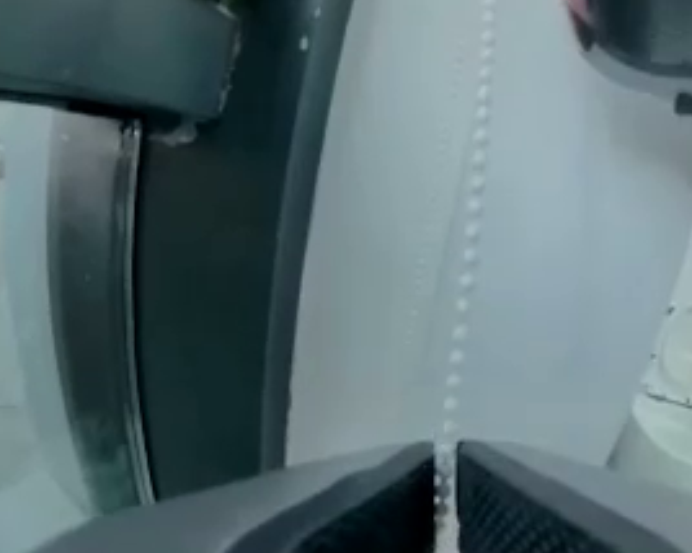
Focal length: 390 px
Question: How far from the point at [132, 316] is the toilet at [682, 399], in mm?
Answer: 1744

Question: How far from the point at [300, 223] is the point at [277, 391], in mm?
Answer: 119

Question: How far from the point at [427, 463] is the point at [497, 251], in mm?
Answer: 150

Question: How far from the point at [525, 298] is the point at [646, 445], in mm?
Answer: 1264

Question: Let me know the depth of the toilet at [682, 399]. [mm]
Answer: 1133

